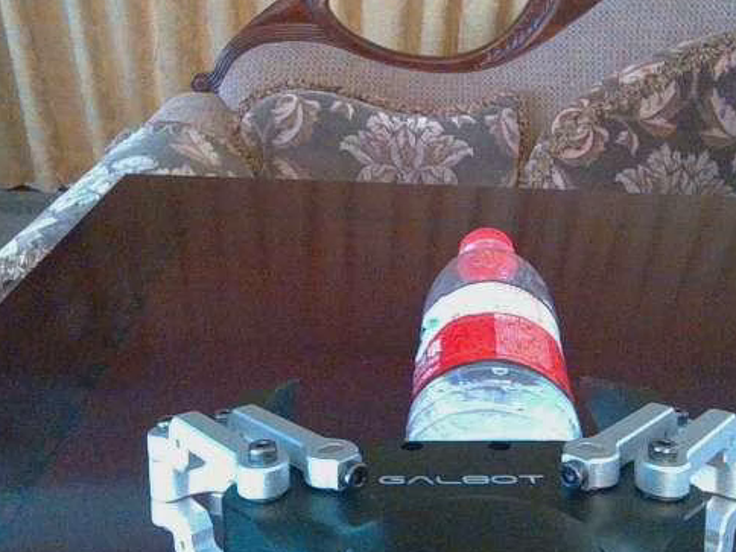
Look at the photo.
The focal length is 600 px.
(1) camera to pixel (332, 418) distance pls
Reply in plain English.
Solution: Its depth is about 0.29 metres.
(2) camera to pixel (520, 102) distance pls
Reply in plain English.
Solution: Its depth is about 1.49 metres.
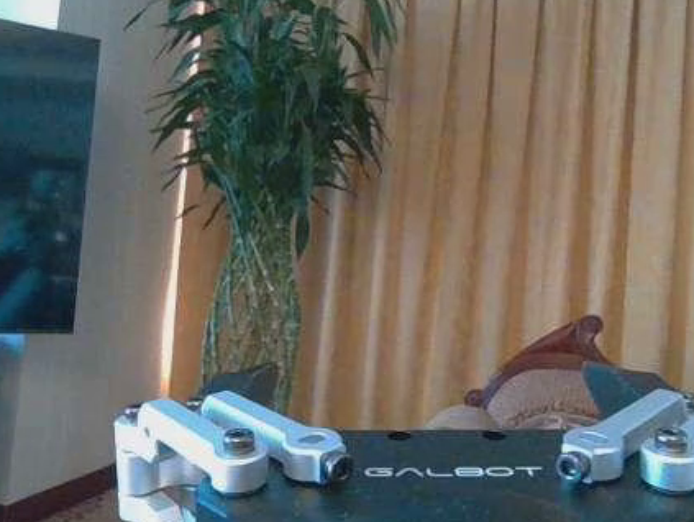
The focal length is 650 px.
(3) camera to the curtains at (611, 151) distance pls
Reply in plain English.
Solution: Its depth is about 2.29 metres.
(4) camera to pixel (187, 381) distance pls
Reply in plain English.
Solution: Its depth is about 2.90 metres.
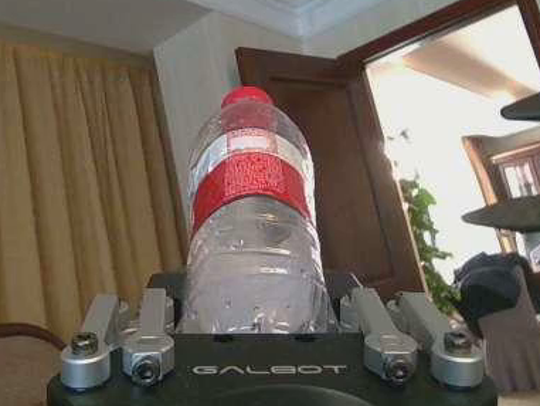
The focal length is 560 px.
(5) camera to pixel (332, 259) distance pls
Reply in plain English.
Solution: Its depth is about 2.39 metres.
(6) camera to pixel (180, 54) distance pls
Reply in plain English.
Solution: Its depth is about 2.59 metres.
